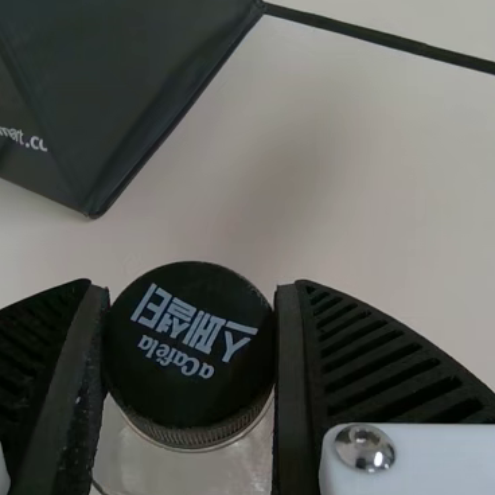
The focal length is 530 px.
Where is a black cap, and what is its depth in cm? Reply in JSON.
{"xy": [188, 355], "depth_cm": 11.3}
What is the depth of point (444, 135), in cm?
41.7
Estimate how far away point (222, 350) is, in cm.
11.3
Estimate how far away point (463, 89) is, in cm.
44.2
